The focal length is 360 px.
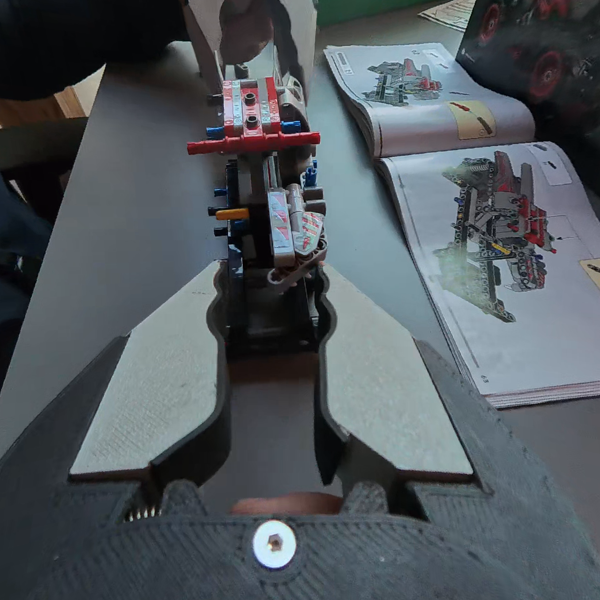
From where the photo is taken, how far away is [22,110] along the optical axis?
2.952 feet

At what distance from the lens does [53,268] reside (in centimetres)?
21.5

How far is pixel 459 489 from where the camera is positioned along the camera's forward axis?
2.51 inches

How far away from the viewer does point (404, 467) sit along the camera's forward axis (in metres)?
0.066

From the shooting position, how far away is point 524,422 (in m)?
0.176

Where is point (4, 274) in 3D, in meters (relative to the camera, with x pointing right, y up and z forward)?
(-0.227, 0.020, 0.255)

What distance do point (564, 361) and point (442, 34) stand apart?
0.399 metres

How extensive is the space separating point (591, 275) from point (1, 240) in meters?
0.419

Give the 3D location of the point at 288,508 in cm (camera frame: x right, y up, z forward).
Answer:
(-0.6, -8.5, 14.6)

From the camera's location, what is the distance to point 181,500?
5.7 centimetres

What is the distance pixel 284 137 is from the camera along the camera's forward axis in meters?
0.147

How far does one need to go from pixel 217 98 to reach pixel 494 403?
242mm

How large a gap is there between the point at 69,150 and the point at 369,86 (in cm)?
35.0

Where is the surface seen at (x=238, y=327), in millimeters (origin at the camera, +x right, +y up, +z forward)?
(-30, -13, 169)

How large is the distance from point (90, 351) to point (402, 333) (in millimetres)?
167

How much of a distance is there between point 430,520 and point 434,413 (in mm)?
22

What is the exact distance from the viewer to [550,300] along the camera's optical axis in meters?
0.215

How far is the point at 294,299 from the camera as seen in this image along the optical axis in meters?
0.178
